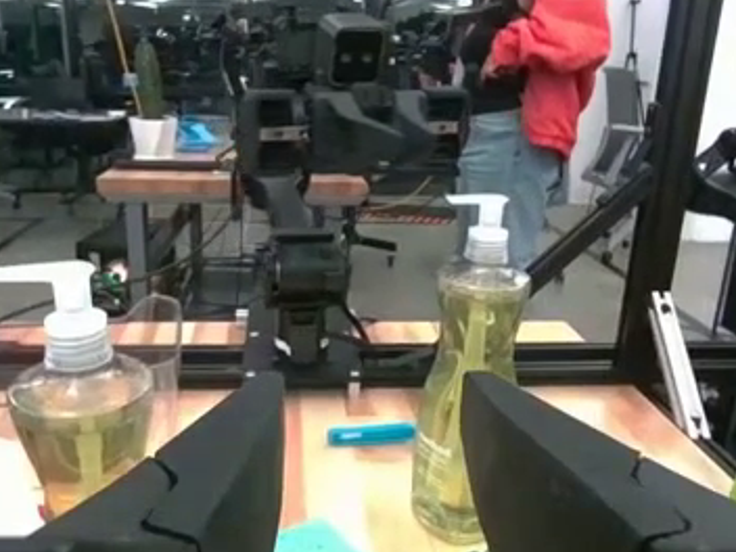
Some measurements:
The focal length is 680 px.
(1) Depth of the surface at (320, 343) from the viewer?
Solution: I'd say 70.9cm.
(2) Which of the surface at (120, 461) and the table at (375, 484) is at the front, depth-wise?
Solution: That's the surface at (120, 461).
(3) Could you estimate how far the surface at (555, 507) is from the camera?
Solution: The depth is 7.5cm.
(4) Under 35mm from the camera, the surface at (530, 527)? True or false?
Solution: false
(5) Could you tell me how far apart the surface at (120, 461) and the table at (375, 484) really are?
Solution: About 29.8cm.
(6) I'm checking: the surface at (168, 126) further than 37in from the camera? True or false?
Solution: true
